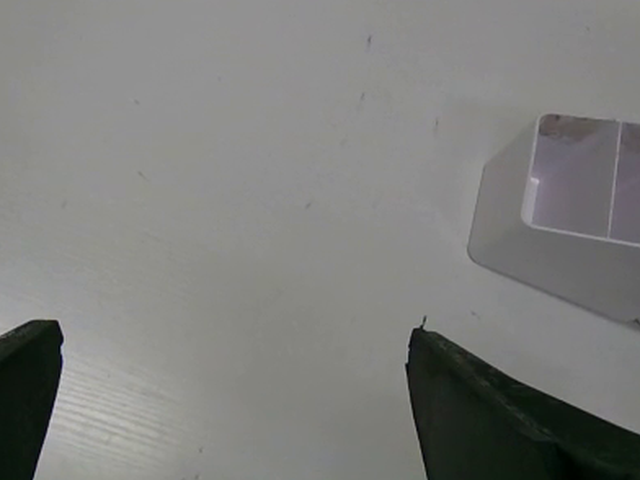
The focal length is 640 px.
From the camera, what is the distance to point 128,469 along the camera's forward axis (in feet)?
1.18

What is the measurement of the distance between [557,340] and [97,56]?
1.282 feet

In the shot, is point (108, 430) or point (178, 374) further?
point (178, 374)

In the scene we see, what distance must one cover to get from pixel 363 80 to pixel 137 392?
292 mm

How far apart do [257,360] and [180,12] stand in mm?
266

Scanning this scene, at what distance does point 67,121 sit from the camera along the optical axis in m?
0.42

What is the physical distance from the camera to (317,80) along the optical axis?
1.631ft

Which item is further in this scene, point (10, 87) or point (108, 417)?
point (10, 87)

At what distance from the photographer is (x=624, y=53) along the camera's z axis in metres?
0.62

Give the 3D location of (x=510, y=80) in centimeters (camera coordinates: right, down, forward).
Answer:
(15.8, -13.3, 56.1)

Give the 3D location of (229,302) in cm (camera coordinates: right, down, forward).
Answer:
(-5.9, 4.1, 41.3)

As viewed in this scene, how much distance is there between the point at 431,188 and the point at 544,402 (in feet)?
1.33

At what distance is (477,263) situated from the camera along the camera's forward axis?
1.592 ft

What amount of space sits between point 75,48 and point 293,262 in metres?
0.21

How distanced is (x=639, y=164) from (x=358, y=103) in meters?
0.21

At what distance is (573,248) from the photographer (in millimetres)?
429

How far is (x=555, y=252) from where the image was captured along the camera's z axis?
0.44 metres

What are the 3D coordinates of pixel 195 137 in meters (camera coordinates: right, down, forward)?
(-0.088, -0.071, 0.447)

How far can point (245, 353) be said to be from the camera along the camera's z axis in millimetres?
406

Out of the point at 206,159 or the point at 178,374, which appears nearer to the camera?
the point at 178,374

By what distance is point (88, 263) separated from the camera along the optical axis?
0.39m

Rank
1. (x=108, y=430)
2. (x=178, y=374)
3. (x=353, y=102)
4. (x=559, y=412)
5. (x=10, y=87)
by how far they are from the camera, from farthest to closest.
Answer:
1. (x=353, y=102)
2. (x=10, y=87)
3. (x=178, y=374)
4. (x=108, y=430)
5. (x=559, y=412)

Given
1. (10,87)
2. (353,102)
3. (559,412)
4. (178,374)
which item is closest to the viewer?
(559,412)
